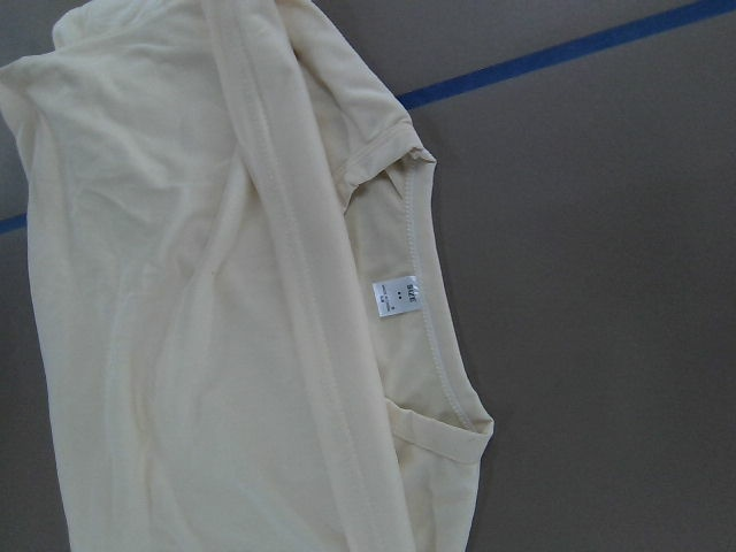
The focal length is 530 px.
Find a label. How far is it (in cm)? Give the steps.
Position in the image: (397, 296)
Edges: (376, 300), (419, 291)
Size in the image = √((419 − 376)² + (300 − 291)²) = 44 px
Real size ≈ 2.6 cm
Depth = focal length × real size / size in the image = 530 × 2.6 / 44 = 31.3 cm
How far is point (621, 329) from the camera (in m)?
0.280
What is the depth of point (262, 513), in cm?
33.4
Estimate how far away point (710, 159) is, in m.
0.268
